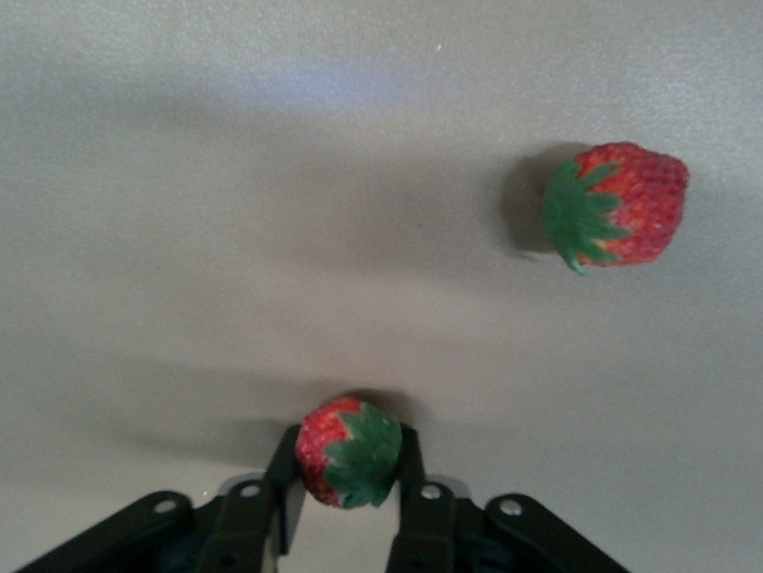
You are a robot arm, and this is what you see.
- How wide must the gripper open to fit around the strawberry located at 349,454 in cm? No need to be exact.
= 3
